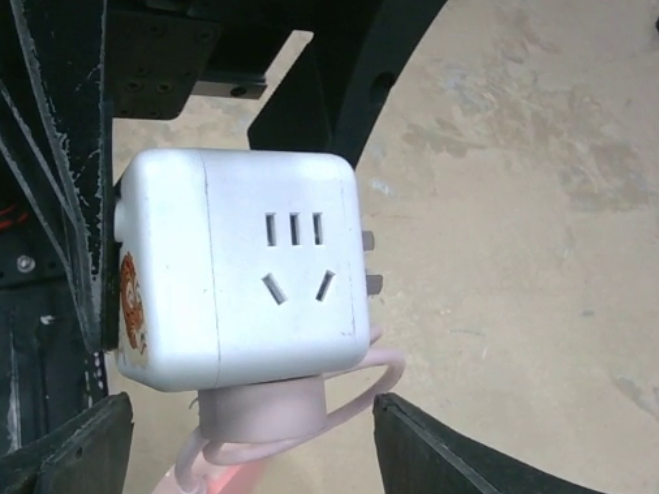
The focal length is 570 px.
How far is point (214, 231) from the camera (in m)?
0.130
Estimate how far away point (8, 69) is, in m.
0.147
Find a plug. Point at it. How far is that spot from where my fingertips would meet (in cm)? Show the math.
Where the fingertips would meet: at (253, 392), depth ≈ 14.8 cm
Plug: at (244, 304), depth ≈ 13.1 cm
Forward = object depth − fingertip depth = 13.1 − 14.8 = -1.7 cm
Right of the fingertips ≈ -0.2 cm
Down from the fingertips ≈ -2.3 cm
Straight-line distance = √(forward² + right² + down²) = √((-1.7)² + (-0.2)² + (-2.3)²) = 2.9 cm
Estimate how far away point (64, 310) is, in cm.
42.7
